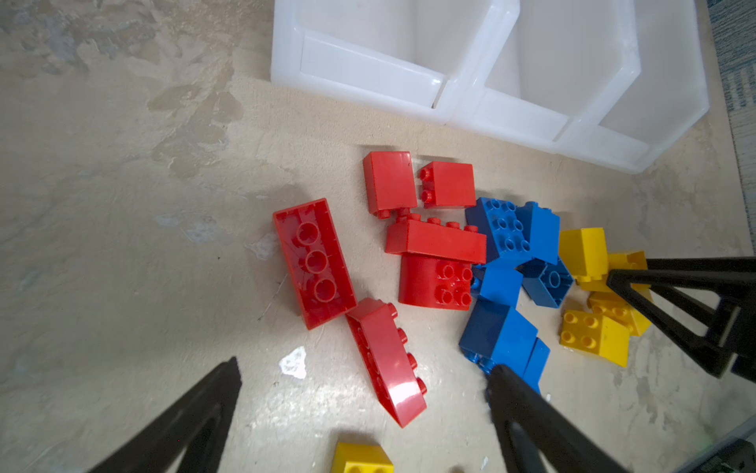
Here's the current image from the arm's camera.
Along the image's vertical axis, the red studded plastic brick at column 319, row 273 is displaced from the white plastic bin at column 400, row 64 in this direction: down.
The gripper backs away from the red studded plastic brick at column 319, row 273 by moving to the right.
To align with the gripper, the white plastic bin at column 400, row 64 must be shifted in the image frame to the left.
